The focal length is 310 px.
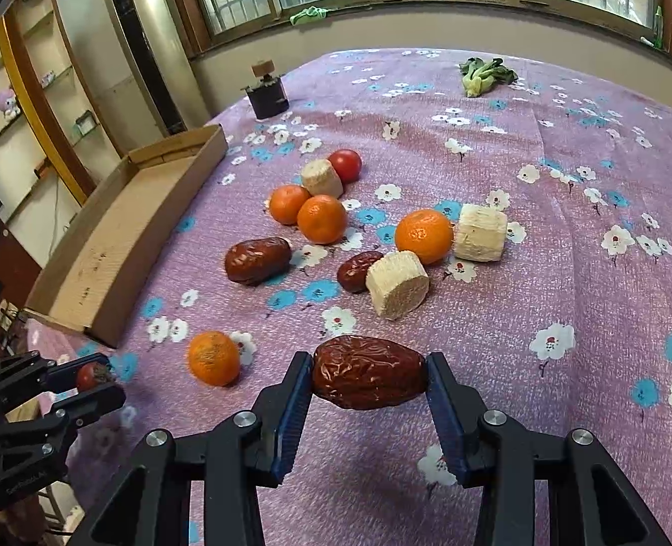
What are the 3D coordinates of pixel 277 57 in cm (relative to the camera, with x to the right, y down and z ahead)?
(-35.9, -119.1, 139.9)

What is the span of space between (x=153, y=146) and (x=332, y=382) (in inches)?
18.44

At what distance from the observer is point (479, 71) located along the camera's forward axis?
1.155ft

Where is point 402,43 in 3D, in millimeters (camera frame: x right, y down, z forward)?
(262, -1008, 1059)

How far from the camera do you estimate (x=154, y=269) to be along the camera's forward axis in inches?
10.33

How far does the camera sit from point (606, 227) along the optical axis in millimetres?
159

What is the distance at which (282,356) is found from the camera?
175 mm

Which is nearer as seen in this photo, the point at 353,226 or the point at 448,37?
the point at 353,226

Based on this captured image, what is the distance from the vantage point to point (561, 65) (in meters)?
0.75

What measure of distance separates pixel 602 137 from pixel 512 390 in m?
0.34

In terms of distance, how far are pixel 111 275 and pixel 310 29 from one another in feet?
4.98

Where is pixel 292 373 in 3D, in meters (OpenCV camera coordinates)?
(-0.015, 0.033, 0.098)

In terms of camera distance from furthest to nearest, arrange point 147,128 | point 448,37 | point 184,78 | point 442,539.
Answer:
point 147,128 → point 184,78 → point 448,37 → point 442,539

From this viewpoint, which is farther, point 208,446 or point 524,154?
point 524,154

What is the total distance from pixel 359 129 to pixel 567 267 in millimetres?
262

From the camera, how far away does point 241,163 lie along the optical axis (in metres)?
0.35

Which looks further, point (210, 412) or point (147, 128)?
point (147, 128)

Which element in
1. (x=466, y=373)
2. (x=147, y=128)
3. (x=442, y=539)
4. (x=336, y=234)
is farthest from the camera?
(x=147, y=128)

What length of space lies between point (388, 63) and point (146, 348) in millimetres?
614

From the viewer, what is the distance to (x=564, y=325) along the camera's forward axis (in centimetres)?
12.9

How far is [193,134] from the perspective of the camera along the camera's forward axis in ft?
1.22

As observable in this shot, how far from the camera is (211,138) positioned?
0.34 meters

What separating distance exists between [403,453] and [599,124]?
437 millimetres
